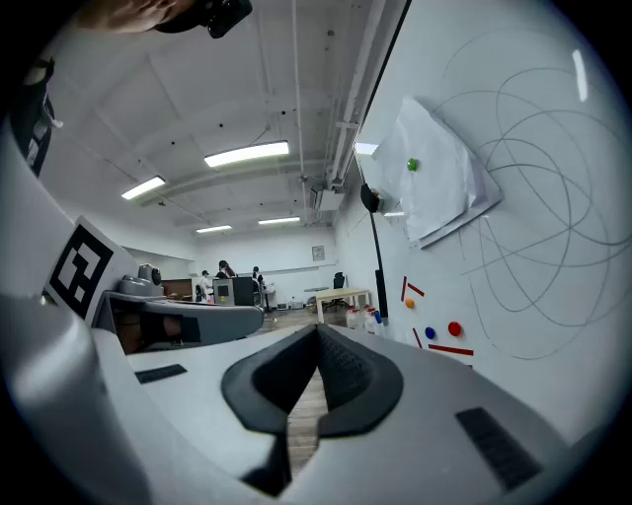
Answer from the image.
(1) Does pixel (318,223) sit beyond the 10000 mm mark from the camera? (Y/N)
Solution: N
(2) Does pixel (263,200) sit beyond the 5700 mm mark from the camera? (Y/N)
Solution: N
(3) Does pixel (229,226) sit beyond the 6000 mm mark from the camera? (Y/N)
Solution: N
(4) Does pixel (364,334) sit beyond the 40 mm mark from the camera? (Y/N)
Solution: Y
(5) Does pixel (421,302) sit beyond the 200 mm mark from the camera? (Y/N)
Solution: Y
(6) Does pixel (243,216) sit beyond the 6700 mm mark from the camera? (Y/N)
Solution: N
